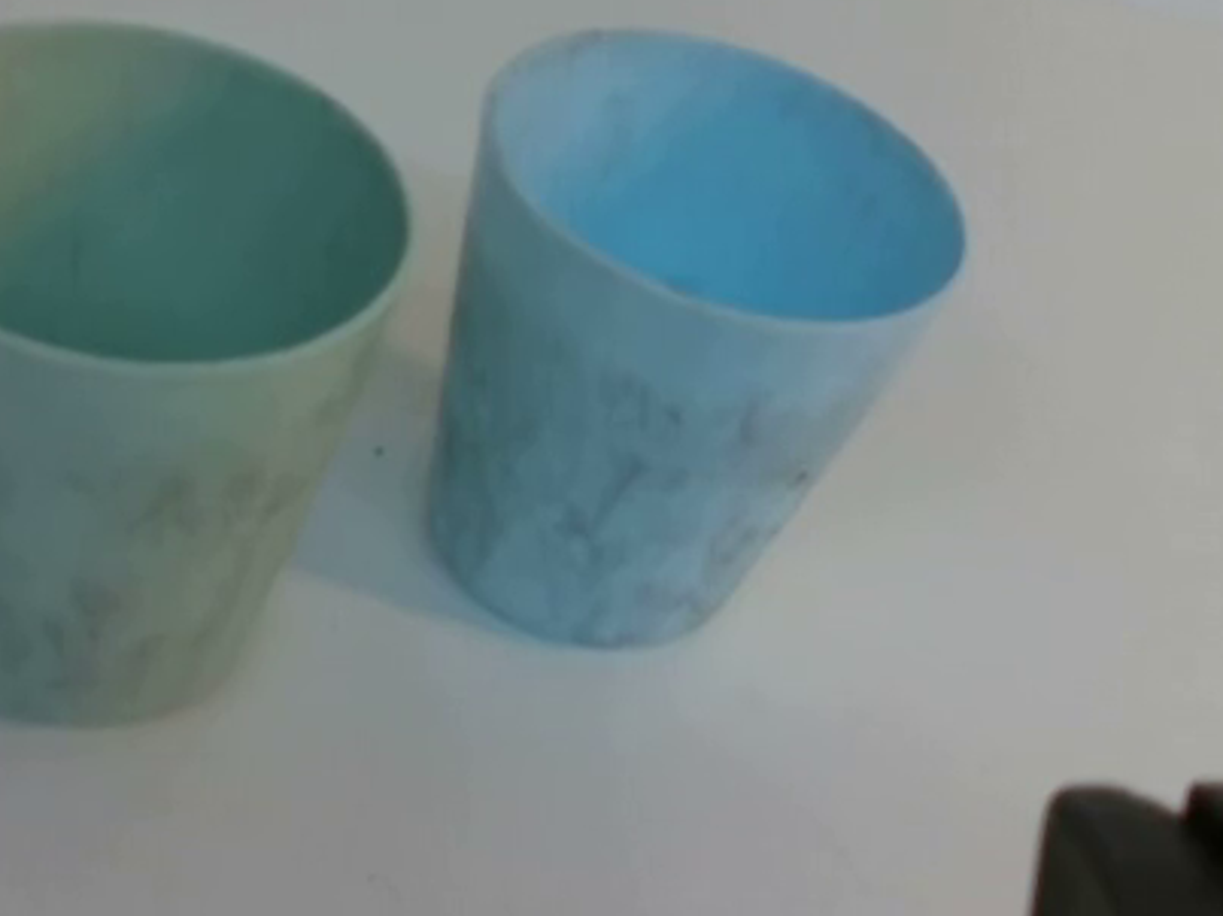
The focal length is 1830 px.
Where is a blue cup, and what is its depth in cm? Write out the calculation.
Location: (708, 250)
Edge pixels: (654, 640), (744, 52)
Size in the image = sqrt((744 - 654)**2 + (640 - 52)**2) = 595 px
Physical size ~ 10.3 cm
Depth = focal length * physical size / size in the image = 1830 * 10.3 / 595 = 31.7 cm
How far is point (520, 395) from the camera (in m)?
0.284
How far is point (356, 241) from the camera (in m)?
0.267
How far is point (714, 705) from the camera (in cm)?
32.3
